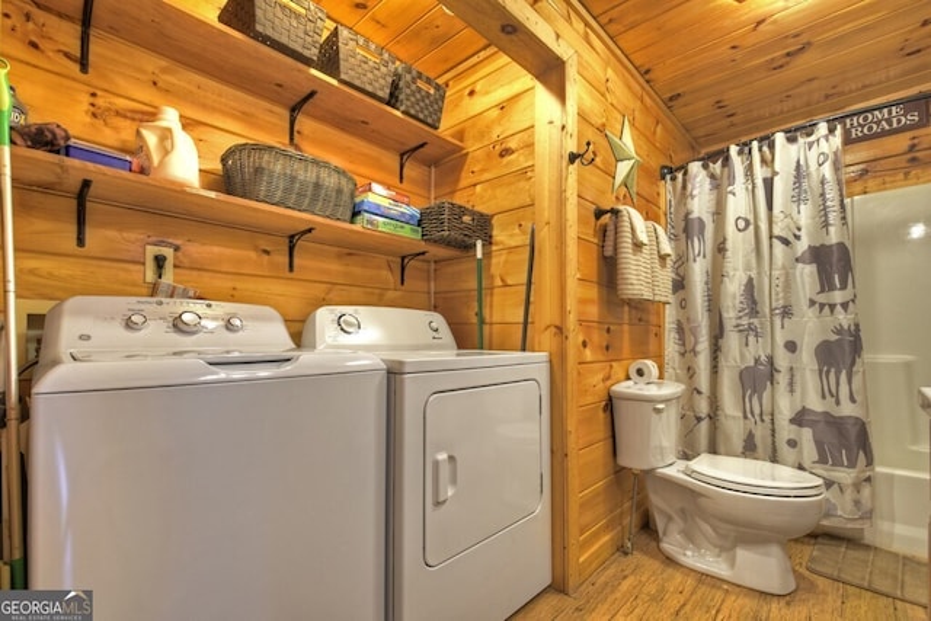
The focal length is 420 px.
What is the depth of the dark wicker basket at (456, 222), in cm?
171.0
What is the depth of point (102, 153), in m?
1.025
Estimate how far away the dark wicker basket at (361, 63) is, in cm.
150.6
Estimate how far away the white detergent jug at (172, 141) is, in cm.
115.3
